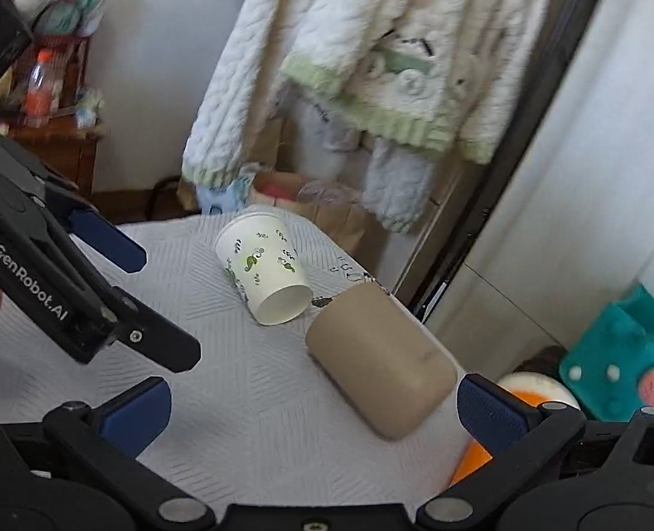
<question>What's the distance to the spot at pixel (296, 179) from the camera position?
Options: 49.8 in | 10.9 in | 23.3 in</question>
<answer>49.8 in</answer>
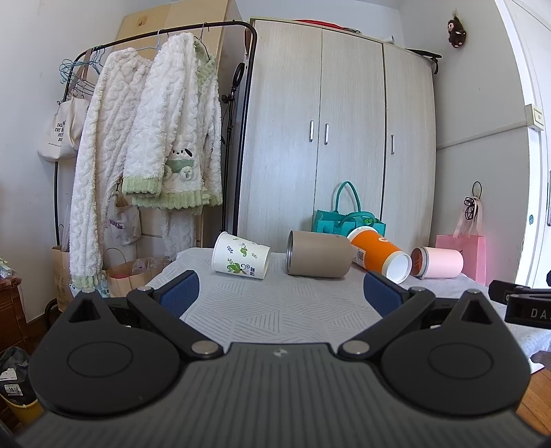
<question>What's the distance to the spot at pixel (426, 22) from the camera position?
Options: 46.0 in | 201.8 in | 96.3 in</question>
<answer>46.0 in</answer>
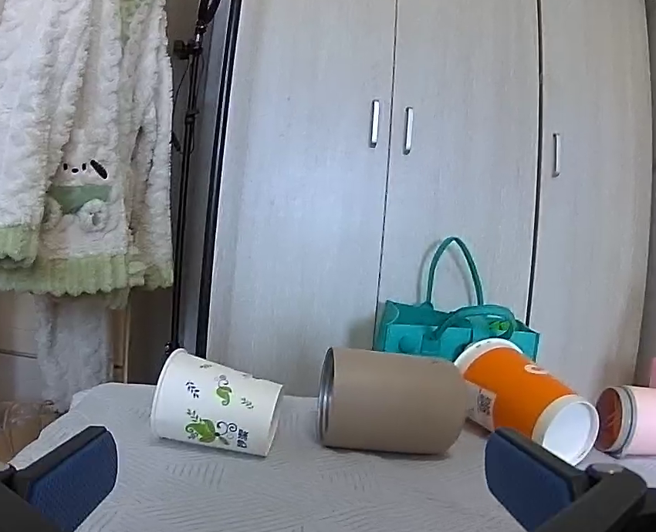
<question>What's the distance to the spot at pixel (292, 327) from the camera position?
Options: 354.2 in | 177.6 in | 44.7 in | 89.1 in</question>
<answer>44.7 in</answer>
